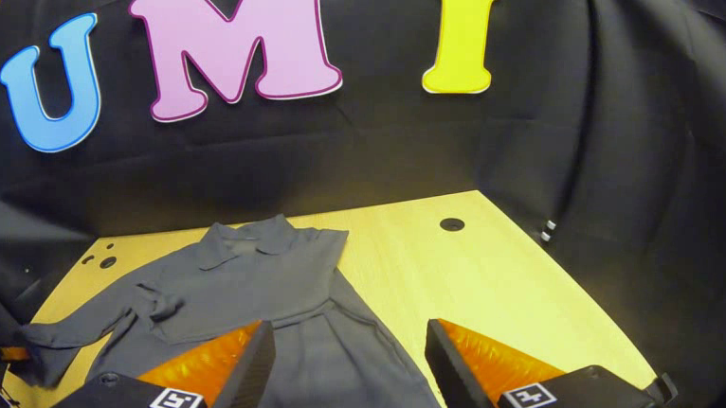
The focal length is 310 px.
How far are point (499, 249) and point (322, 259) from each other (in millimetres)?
350

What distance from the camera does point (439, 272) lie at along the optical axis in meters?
0.526

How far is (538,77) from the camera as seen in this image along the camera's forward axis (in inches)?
23.33

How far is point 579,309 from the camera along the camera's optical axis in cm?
37.8

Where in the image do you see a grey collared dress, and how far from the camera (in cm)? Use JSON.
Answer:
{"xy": [316, 360], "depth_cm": 36.0}

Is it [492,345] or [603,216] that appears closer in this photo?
[492,345]

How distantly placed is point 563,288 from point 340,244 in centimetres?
43.1

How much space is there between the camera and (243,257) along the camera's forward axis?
1.934 feet

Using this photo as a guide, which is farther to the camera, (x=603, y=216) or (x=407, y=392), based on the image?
(x=603, y=216)

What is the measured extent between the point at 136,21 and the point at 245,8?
0.689 feet

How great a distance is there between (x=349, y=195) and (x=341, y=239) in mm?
157

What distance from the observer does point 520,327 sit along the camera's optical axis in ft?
1.231

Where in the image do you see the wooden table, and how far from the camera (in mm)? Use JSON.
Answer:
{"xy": [495, 274], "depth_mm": 495}

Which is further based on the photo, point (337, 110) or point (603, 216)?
point (603, 216)

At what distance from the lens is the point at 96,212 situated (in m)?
0.565

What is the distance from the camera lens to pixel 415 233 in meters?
0.649

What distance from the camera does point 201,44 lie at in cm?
39.4

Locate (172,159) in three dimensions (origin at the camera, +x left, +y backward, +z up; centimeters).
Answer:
(39.4, -53.6, 10.4)

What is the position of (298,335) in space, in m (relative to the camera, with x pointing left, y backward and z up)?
(0.093, -0.403, -0.222)
